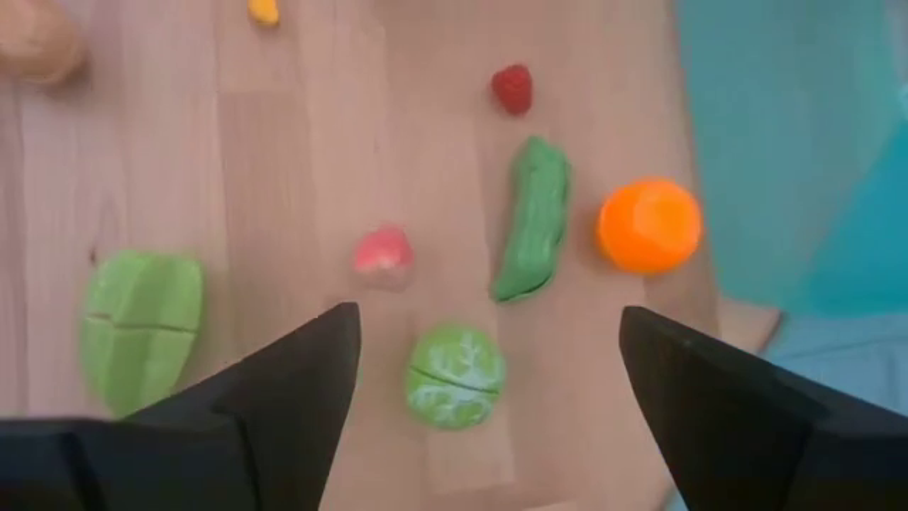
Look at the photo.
In this wrist-cam shot, is the pink toy at (x=383, y=254) on the left or the right side of the fingers?
left
In the wrist image, what vertical offset does the round green lettuce-like toy at (x=454, y=375) have from the end effector's pointing axis?
Moving 73 millimetres down aligns it.
For alignment with the round green lettuce-like toy at (x=454, y=375), what lateral step should the arm take?
Roughly 10 millimetres to the left for the round green lettuce-like toy at (x=454, y=375).
How much farther forward along the gripper's pointing direction is the pink toy at (x=383, y=254) than the fingertips?
The pink toy at (x=383, y=254) is 121 millimetres ahead.
How far must you still advance to be level with the round green lettuce-like toy at (x=454, y=375)?
85 millimetres along the approach axis.
